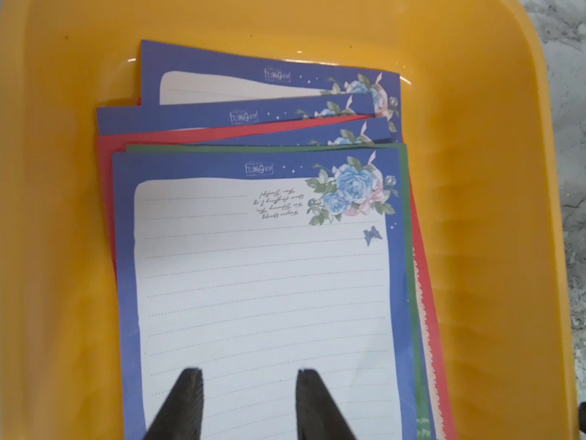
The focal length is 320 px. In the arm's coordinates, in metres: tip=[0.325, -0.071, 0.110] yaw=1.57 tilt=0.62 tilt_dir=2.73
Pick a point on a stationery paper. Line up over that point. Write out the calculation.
Stationery paper: pixel (227, 310)
Going straight down, the gripper lands at: (203, 310)
Error right in the picture ≈ 0.014 m
Error up in the picture ≈ -0.002 m
Picture right, in the arm's axes = (cos(yaw), sin(yaw)) = (cos(1.57), sin(1.57)) = (0.001, 1.000)
Picture up, in the arm's axes = (-sin(yaw), cos(yaw)) = (-1.000, 0.001)
Move = error right × picture right + error up × picture up = 0.014 × (0.001, 1.000) + (-0.002) × (-1.000, 0.001) = (0.002, 0.014) m
Target = tip + move = (0.325, -0.071) + (0.002, 0.014) = (0.327, -0.057) m
Distance to move = √(0.002² + 0.014²) = 0.014 m
Lined up to begin with (within 0.02 m)? 0.014 < 0.02, so yes
